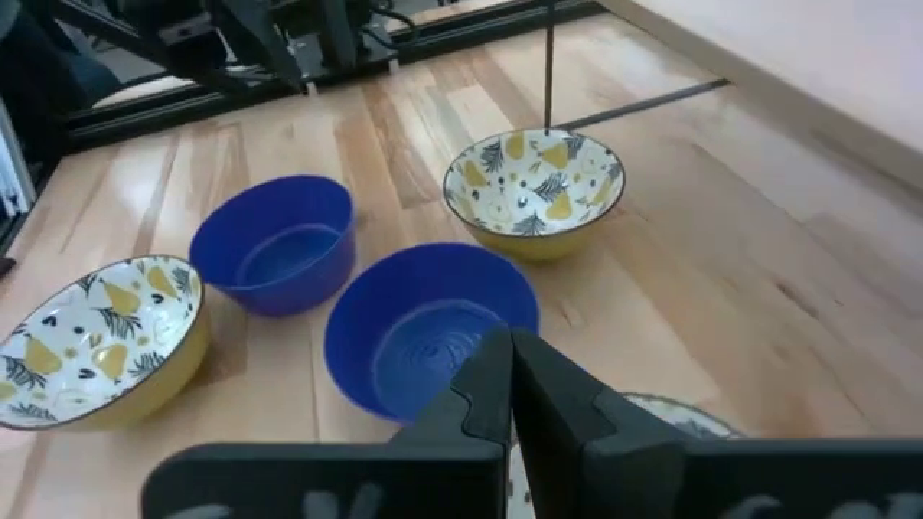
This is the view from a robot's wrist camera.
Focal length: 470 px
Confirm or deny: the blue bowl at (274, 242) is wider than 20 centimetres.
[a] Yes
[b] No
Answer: b
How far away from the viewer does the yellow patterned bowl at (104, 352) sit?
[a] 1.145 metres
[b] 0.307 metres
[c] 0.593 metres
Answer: b
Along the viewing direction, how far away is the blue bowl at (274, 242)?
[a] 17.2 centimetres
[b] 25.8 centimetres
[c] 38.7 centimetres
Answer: c
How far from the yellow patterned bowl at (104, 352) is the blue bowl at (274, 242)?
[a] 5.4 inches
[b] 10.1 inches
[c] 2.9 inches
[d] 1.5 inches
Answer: a
